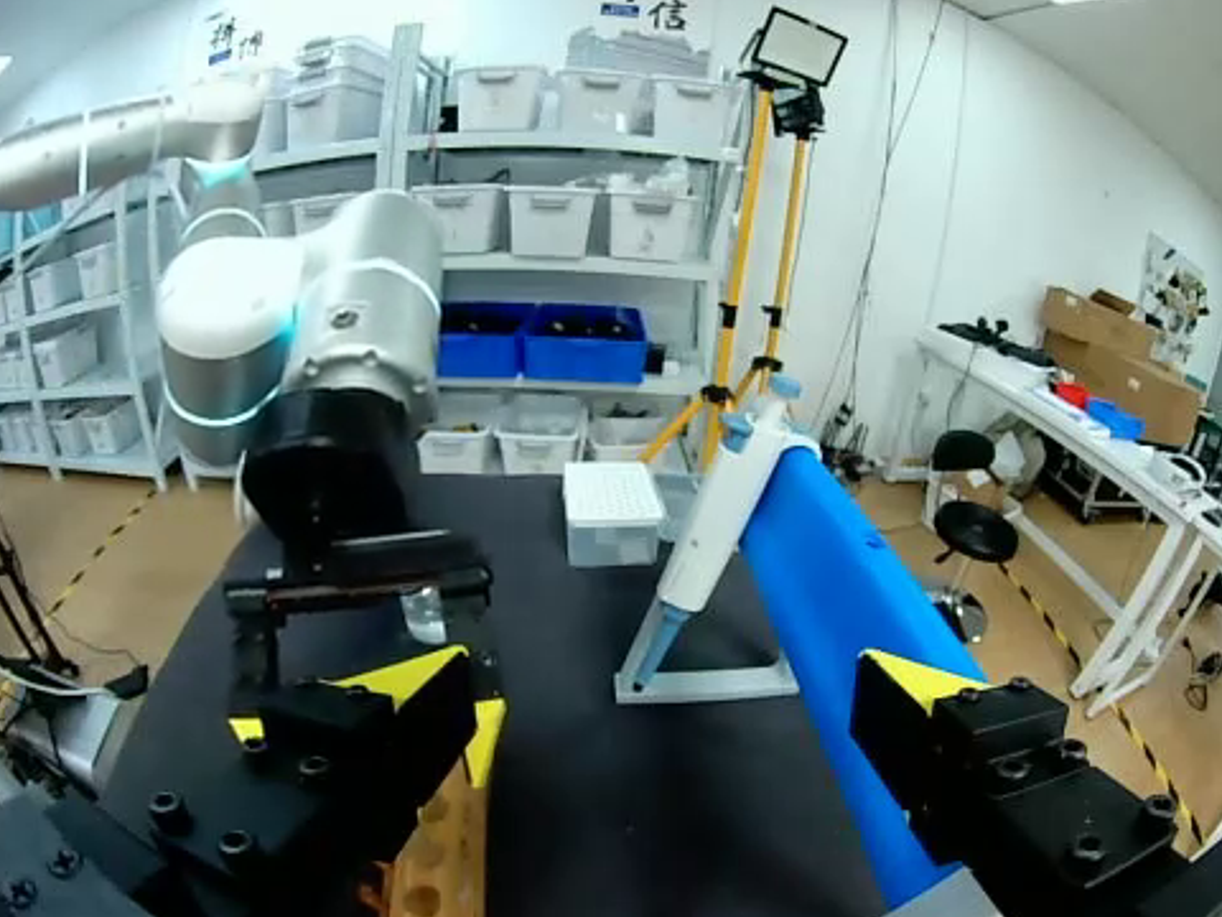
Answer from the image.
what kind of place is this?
a lab or workshop
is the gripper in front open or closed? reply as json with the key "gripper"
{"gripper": "open"}
Which is nearest the camera out of the white tip box at [612, 510] and the white pipette at [716, 515]?
The white pipette.
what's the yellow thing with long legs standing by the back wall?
a tripod with a light on top
What does the white tip box at [612, 510] measure across? Round it.
11 cm.
